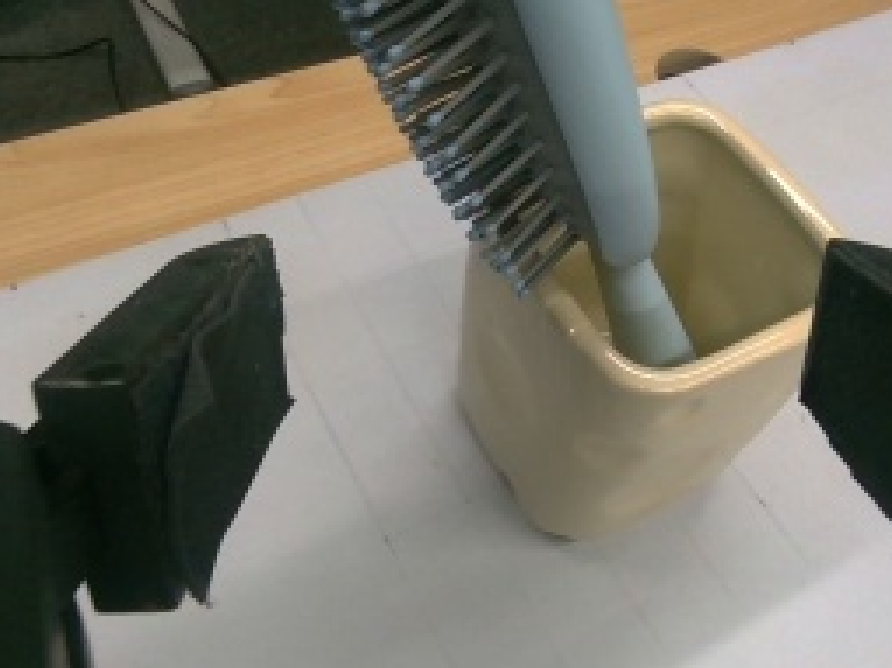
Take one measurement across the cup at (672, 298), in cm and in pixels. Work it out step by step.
Actual size ≈ 12.7 cm
Edges: (483, 453), (803, 191)
Size in the image = sqrt((803 - 483)^2 + (453 - 191)^2) = 414 px
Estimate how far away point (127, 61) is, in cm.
133.9
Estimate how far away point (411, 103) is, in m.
0.127
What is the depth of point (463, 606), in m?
0.238
